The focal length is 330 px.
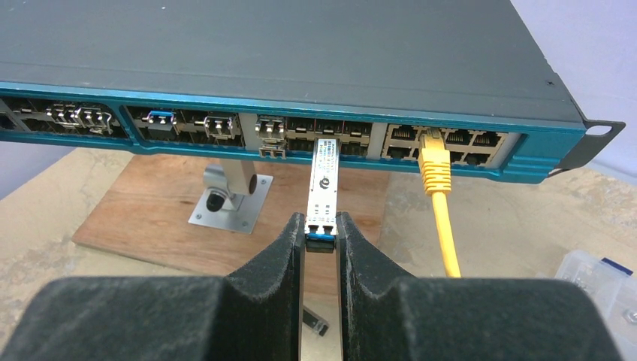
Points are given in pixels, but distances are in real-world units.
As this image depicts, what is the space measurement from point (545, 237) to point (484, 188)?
0.318ft

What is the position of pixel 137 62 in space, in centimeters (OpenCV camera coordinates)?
(-9.9, -6.5, 17.1)

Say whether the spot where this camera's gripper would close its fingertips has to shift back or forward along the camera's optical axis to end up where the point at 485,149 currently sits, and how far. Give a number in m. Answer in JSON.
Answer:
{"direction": "forward", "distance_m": 0.019}

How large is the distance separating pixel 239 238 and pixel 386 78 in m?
0.34

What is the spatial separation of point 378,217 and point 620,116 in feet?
1.15

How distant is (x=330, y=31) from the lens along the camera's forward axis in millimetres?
196

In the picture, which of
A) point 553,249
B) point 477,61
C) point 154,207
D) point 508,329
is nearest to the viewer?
point 508,329

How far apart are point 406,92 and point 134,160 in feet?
1.78

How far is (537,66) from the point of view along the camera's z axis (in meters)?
0.18

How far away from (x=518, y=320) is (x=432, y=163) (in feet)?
0.41

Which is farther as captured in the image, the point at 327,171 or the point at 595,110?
the point at 595,110

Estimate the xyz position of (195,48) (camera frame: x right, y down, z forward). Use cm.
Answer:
(-7.2, -7.6, 18.1)

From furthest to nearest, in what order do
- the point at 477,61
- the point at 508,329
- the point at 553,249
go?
the point at 553,249 → the point at 477,61 → the point at 508,329

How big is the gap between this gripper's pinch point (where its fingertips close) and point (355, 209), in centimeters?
30.7

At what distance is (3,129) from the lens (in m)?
0.19

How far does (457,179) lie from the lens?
1.562ft

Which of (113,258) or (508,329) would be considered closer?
(508,329)

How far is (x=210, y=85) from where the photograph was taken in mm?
161

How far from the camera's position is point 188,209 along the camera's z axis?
48.4 centimetres

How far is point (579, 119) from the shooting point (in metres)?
0.15

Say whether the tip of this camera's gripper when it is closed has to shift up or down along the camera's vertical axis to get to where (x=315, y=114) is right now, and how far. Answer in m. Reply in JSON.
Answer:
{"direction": "up", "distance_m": 0.059}

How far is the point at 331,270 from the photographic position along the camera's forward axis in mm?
405

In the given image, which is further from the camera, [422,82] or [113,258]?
[113,258]

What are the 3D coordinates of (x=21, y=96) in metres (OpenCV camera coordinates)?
(-0.149, -0.044, 0.159)

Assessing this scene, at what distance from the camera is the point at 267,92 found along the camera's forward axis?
0.16 meters

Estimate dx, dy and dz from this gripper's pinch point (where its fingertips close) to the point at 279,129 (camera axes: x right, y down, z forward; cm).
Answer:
(-2.1, -5.4, 1.6)

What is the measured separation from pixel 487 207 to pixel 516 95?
32.0cm
